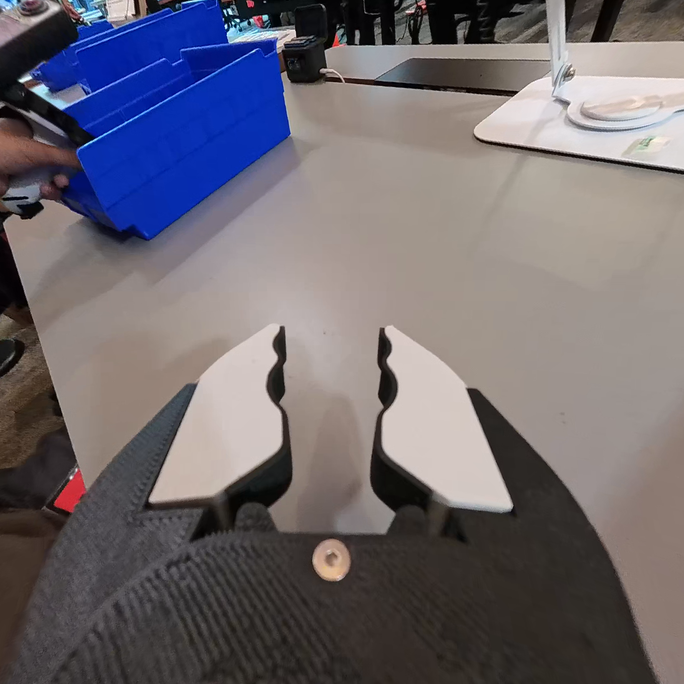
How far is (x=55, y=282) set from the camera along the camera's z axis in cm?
34.3

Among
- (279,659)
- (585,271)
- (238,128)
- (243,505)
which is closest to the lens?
(279,659)

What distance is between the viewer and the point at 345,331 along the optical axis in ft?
0.744

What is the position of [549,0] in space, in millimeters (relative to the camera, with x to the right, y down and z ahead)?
(174, -287, 269)

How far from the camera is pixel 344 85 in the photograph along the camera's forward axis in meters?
0.545

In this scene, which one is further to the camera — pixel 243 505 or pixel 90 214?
pixel 90 214

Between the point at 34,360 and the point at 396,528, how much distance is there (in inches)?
74.67

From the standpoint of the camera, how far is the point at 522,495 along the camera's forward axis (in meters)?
0.066

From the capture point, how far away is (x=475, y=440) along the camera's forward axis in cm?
7.8

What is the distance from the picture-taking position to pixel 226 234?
0.335 metres

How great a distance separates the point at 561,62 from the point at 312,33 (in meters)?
0.463

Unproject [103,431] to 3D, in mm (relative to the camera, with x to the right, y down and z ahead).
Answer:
(-169, 63, 214)

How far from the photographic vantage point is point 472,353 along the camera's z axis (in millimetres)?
197

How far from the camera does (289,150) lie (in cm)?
43.2

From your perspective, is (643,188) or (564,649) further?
(643,188)

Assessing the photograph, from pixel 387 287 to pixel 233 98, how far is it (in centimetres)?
31.6

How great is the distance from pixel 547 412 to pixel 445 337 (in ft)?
0.229

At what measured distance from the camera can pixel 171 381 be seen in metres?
0.229

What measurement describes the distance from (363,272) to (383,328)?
0.468 ft

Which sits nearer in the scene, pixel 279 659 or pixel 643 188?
pixel 279 659

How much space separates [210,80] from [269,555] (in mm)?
445

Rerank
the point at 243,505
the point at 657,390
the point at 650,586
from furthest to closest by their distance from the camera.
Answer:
1. the point at 657,390
2. the point at 650,586
3. the point at 243,505

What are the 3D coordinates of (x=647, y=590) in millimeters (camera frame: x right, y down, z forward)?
(118, 96, 122)
